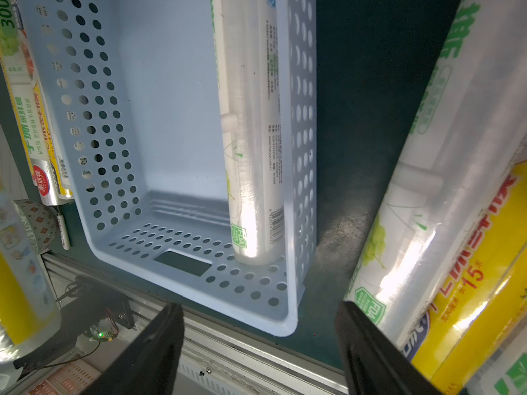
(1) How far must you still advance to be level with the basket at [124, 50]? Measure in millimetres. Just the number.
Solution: 238
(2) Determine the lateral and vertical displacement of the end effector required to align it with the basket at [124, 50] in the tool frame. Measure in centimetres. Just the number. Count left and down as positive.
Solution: [15.4, -10.8]
